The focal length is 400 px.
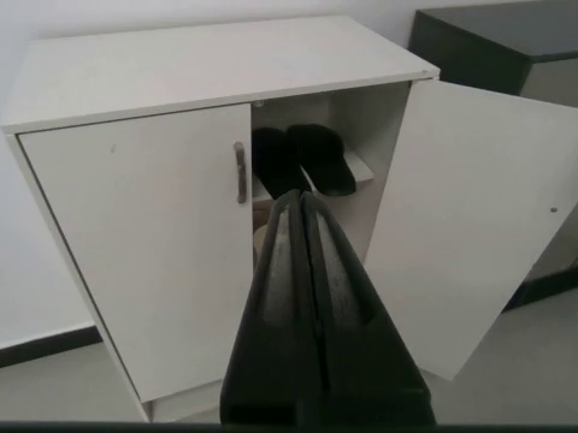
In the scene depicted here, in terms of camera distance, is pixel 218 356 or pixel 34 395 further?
pixel 34 395

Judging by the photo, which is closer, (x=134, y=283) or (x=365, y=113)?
(x=134, y=283)

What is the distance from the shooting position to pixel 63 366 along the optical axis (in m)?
1.083

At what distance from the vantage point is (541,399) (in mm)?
1142

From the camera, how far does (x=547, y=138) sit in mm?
566

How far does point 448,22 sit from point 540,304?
104.0cm

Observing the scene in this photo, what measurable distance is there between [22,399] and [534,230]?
4.140 feet

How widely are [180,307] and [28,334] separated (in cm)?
63.5

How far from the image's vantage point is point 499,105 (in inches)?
22.26

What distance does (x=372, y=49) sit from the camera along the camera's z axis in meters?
0.617

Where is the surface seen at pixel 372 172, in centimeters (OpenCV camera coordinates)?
(16.4, -8.6, 79.0)

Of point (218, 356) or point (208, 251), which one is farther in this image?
point (218, 356)

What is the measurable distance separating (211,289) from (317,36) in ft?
1.557

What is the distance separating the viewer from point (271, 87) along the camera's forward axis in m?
0.501

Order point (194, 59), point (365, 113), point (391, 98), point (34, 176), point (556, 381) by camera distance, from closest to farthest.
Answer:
point (34, 176)
point (194, 59)
point (391, 98)
point (365, 113)
point (556, 381)

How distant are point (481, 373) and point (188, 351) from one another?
876 millimetres

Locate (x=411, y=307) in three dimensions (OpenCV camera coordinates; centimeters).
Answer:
(26.7, 20.0, 87.7)

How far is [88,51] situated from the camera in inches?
22.96

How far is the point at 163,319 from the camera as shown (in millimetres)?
712

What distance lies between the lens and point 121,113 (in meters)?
0.446

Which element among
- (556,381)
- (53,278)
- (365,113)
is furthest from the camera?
(556,381)

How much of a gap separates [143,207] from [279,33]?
37.6 cm

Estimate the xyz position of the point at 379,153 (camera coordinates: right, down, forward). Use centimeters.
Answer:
(16.9, -11.8, 75.3)
